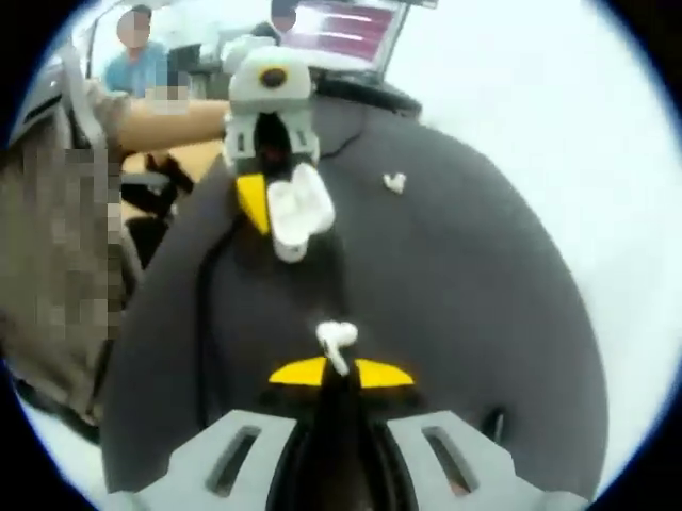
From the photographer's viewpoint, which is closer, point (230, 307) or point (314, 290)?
point (230, 307)

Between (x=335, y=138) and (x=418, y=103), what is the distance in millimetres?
1131

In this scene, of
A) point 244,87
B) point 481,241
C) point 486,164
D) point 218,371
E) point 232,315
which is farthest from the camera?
point 486,164

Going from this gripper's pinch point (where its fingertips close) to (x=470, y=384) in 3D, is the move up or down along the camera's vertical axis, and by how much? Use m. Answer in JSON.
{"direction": "down", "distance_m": 0.039}

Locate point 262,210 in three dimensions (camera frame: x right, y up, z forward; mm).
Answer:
(-57, 34, 153)

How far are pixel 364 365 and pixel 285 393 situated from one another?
0.046 metres

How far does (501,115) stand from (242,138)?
851 mm

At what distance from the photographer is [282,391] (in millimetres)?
70

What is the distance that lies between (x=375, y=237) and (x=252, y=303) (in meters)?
0.117

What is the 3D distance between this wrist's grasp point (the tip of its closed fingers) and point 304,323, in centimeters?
3.8

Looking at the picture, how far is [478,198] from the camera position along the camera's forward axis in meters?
0.333

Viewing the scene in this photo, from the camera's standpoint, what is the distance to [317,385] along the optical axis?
76mm

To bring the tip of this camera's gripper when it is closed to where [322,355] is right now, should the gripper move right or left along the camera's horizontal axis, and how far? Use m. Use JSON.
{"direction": "left", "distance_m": 0.023}

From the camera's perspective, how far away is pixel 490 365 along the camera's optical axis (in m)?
0.139

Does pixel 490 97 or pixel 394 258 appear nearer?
pixel 394 258

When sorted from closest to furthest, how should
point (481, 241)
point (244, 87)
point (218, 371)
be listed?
point (218, 371) < point (244, 87) < point (481, 241)

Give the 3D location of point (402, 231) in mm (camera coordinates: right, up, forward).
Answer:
(58, 25, 212)

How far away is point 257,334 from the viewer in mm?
121

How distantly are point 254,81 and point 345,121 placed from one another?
297 millimetres

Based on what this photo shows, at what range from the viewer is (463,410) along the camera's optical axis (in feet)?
0.372

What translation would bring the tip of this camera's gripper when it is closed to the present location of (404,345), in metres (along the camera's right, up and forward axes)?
(0.030, -0.004, 0.011)

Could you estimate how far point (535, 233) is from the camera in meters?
0.343

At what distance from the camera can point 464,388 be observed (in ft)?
0.409

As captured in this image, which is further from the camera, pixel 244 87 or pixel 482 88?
pixel 482 88

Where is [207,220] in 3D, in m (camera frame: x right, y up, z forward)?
(-0.112, 0.030, 0.163)

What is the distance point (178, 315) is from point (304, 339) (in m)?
0.083

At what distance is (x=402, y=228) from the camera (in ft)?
0.704
